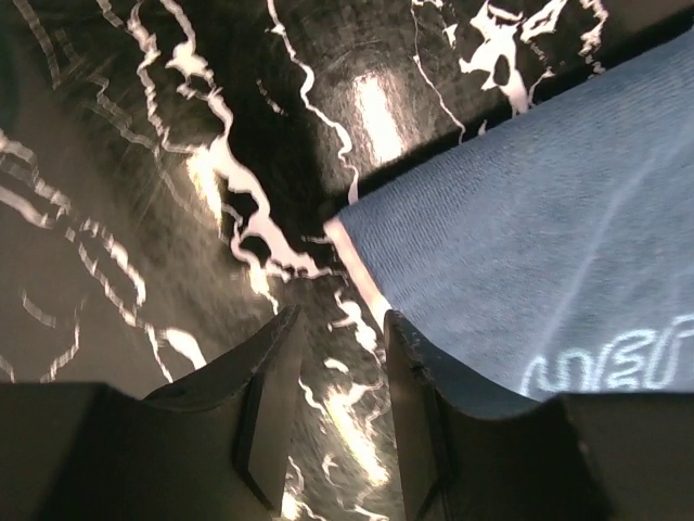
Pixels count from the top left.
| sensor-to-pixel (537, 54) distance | 5.6in. |
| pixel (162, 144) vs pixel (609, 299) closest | Pixel (162, 144). |
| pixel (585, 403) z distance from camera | 1.3in. |
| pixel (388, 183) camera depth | 6.0in. |
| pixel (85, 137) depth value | 5.2in. |
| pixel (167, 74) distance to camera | 5.0in. |
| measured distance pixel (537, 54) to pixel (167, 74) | 4.8in. |
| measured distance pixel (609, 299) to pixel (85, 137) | 8.3in. |
